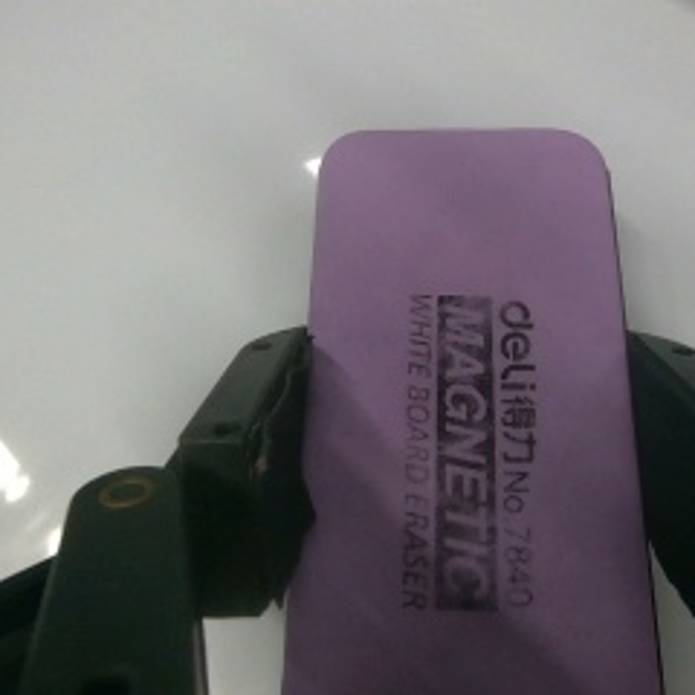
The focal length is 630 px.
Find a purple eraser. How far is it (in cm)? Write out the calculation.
Pixel: (473, 577)
Edge pixels: (308, 412), (629, 412)
Span in the image = 629 - 308 = 321 px
Real span ≈ 4.2 cm
Depth = focal length · real span / span in the image = 630 · 4.2 / 321 = 8.2 cm
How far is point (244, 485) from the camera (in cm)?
6.7
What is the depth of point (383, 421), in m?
0.082
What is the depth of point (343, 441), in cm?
8.2
